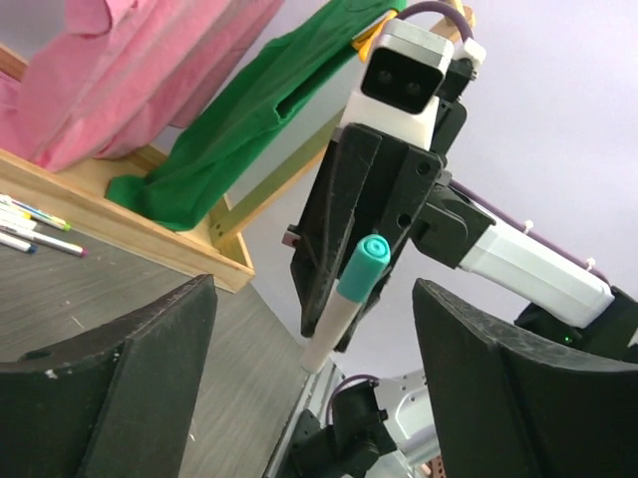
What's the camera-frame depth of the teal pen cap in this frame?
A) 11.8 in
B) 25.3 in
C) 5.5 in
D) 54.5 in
C)
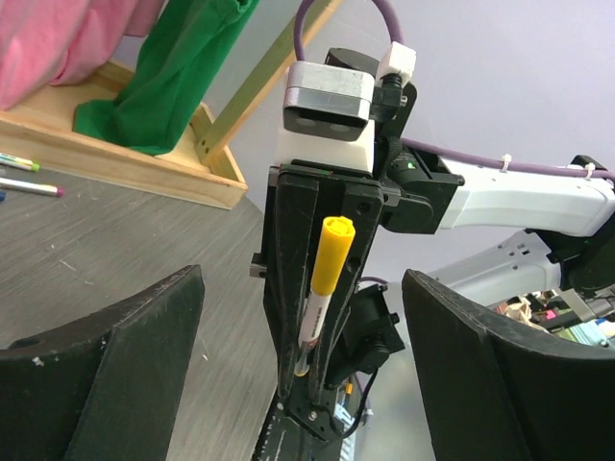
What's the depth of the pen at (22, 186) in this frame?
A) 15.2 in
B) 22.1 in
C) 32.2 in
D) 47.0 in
A)
